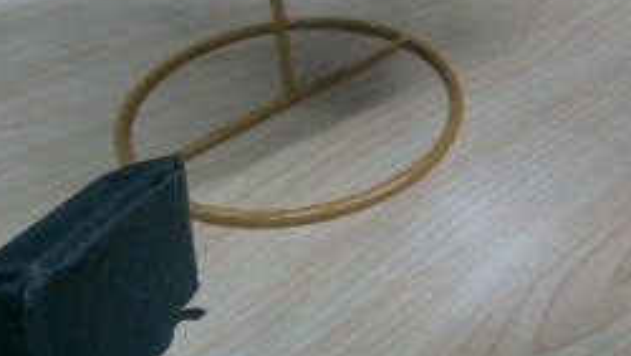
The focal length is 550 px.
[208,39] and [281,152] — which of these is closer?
[281,152]

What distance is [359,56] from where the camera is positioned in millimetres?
287

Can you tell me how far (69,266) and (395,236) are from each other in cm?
14.0

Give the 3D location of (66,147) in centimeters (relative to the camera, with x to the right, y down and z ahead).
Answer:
(-10.7, -1.4, 25.7)

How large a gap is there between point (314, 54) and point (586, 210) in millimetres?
166

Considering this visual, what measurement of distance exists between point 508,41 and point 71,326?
10.73 inches

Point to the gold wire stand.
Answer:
(291,97)

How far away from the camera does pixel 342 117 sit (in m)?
0.250

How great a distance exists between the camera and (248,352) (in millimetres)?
169

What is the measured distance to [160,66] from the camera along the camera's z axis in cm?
29.5

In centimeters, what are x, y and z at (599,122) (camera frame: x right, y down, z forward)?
(12.6, -2.5, 22.7)

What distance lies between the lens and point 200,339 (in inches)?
6.87

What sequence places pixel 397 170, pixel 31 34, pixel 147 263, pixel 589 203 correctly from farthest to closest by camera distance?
1. pixel 31 34
2. pixel 397 170
3. pixel 589 203
4. pixel 147 263

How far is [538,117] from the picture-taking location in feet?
0.770

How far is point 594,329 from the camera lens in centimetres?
15.6

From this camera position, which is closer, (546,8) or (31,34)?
(546,8)

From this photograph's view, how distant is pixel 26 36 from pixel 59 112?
0.319 feet

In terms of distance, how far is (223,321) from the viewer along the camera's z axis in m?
0.178
